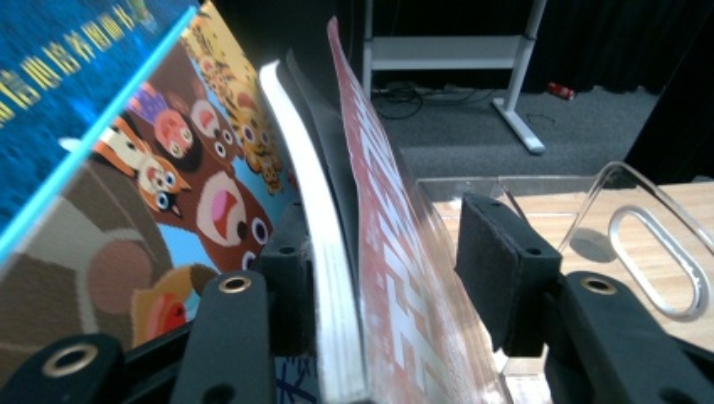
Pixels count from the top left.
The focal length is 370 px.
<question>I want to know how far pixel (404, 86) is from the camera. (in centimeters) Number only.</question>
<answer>211.6</answer>
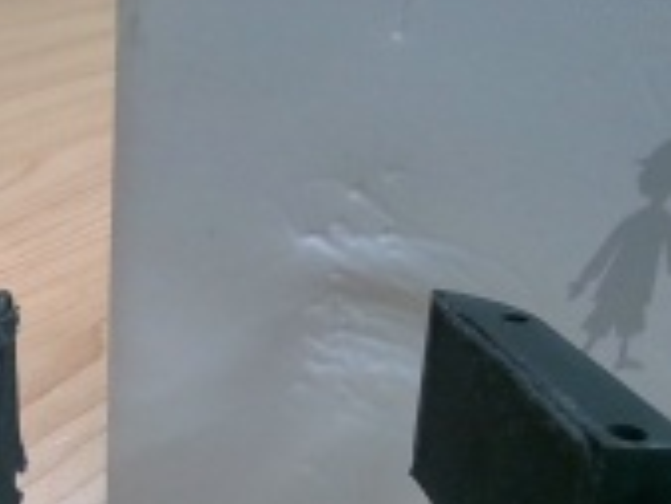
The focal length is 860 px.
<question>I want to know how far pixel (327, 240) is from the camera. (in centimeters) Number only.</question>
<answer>11.9</answer>
